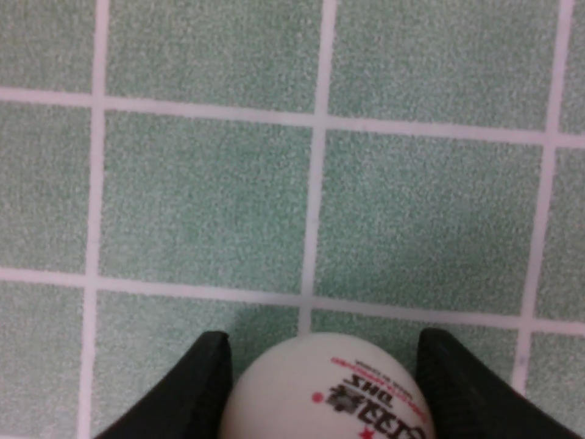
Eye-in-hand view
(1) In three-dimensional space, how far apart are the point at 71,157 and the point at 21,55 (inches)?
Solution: 0.9
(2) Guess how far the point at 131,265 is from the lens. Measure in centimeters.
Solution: 12.5
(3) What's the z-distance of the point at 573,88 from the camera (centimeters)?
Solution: 11.6
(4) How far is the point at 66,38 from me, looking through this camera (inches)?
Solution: 4.8
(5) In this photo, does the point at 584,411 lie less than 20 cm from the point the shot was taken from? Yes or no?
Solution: yes
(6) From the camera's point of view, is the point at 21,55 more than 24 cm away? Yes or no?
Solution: no
